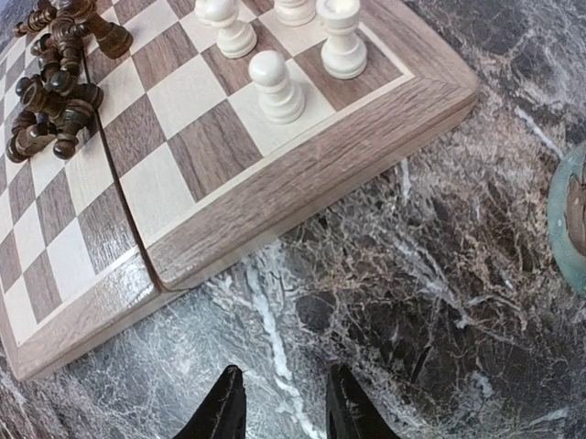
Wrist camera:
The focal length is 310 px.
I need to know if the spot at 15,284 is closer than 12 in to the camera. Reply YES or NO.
YES
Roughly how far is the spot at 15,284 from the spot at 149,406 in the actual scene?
approx. 3.9 in
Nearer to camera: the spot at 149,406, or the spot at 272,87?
the spot at 272,87
